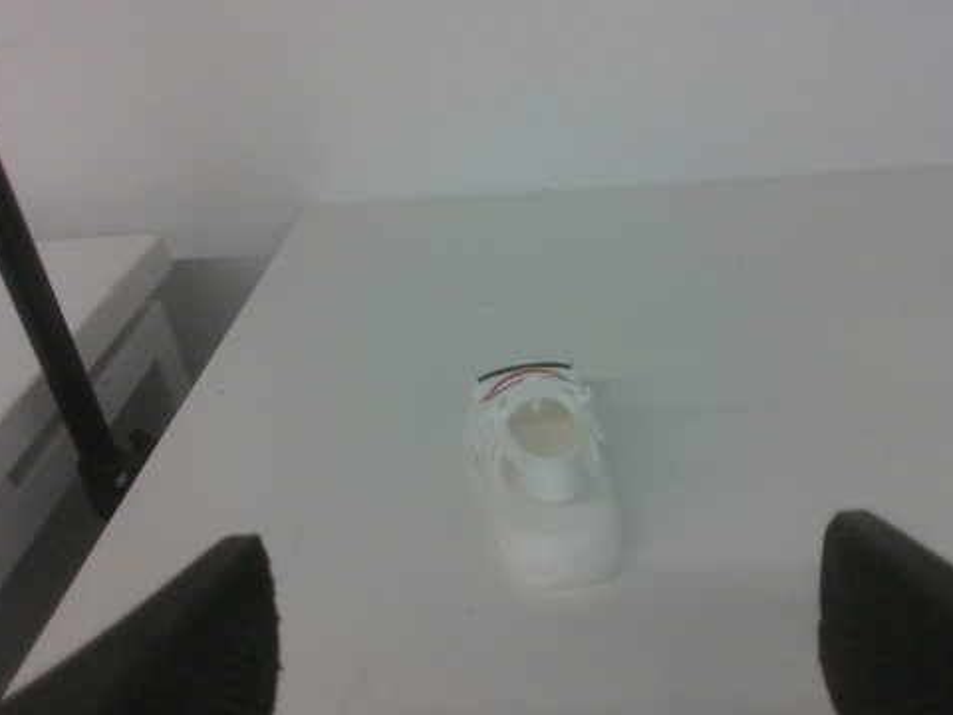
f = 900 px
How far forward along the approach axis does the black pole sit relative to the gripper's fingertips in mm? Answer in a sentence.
The black pole is 317 millimetres ahead.
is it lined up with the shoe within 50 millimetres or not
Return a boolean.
False
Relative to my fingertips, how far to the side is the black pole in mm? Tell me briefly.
Just about 245 millimetres left.
